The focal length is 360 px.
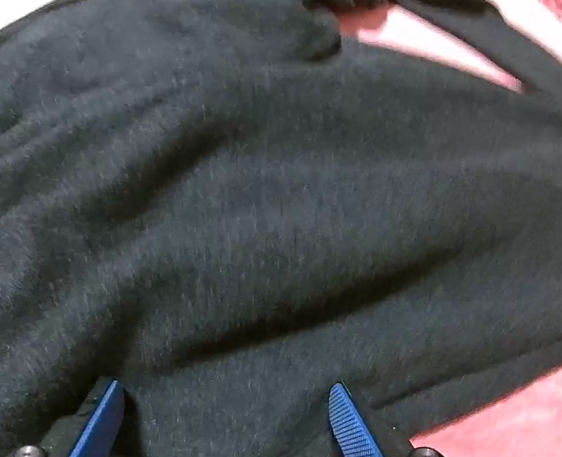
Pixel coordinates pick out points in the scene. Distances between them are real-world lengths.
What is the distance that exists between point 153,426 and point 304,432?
0.171 feet

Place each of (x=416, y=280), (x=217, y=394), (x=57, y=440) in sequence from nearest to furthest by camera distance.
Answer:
(x=57, y=440) < (x=217, y=394) < (x=416, y=280)

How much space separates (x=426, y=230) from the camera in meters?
0.140

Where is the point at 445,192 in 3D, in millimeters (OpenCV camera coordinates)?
(74, -18, 151)

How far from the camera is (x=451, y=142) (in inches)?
6.77

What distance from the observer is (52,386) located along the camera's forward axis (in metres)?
0.090

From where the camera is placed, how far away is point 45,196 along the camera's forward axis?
4.63 inches

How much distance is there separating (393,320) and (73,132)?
15.0 centimetres

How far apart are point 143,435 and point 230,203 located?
88 millimetres

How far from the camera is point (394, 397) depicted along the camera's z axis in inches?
4.84

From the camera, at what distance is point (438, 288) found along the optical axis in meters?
0.142

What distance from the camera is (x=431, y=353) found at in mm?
127

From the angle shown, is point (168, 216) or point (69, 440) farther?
point (168, 216)

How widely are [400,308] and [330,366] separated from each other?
3.7 cm

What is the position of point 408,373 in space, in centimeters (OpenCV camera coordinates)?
(5.1, 5.3, 12.5)

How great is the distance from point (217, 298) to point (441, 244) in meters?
0.095

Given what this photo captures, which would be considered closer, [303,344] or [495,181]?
[303,344]

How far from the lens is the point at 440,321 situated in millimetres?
134

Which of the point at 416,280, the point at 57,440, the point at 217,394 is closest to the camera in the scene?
the point at 57,440

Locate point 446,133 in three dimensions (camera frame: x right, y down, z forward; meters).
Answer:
(0.088, -0.053, 0.174)

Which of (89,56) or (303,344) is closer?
(303,344)

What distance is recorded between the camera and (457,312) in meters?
0.137

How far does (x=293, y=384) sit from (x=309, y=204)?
0.065m
